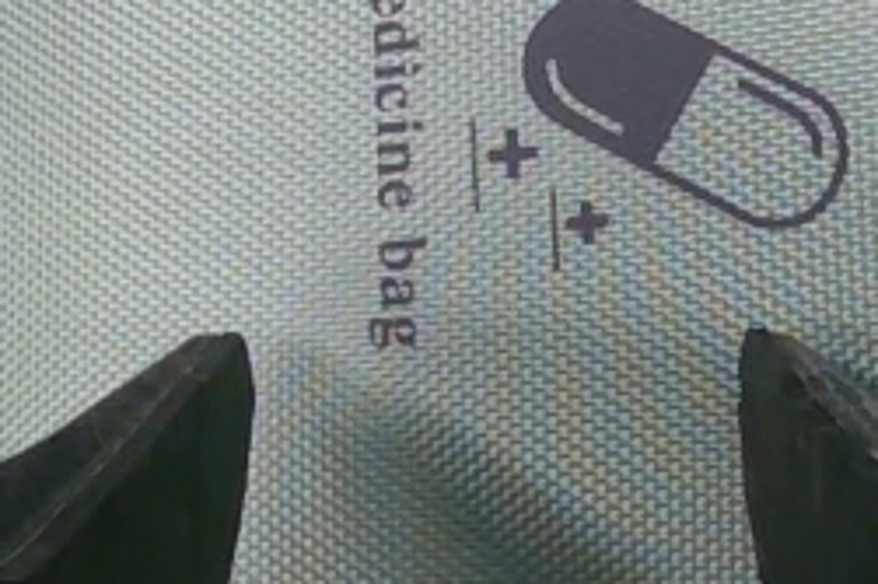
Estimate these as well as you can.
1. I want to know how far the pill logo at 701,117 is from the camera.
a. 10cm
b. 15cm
b.
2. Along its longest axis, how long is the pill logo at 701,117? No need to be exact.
4cm.
